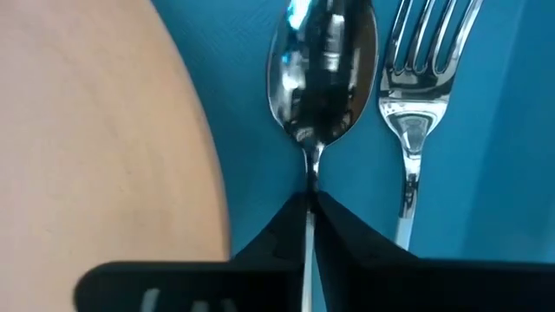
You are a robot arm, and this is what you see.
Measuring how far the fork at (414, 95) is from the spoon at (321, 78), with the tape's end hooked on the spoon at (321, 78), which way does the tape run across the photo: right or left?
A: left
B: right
B
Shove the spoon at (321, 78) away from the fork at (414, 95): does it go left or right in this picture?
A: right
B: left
B
